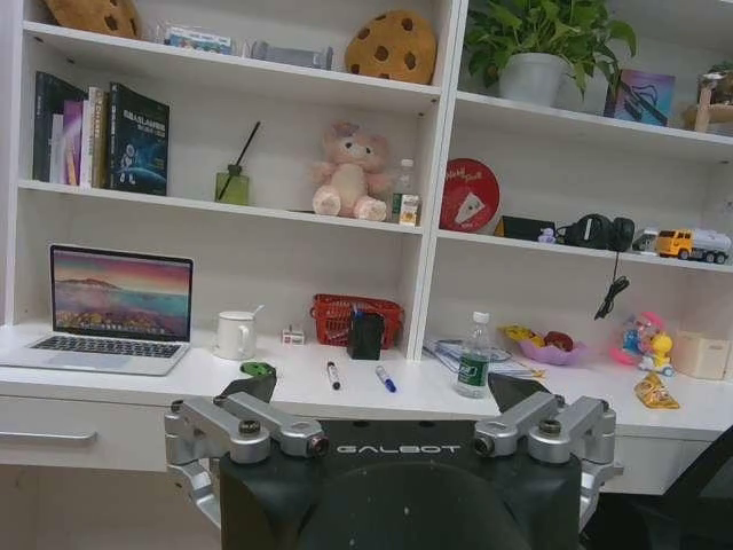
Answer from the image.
Prompt: Order pixel <685, 32> and the laptop near <113, 303> by distance to the camera: which is closest?
Response: The laptop near <113, 303>.

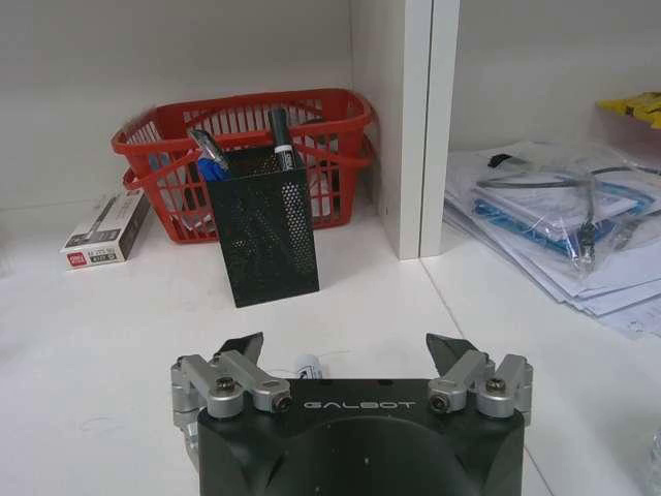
Prompt: Order pixel <546, 109> and pixel <543, 242> by distance to the camera: which is closest?
Response: Pixel <543, 242>.

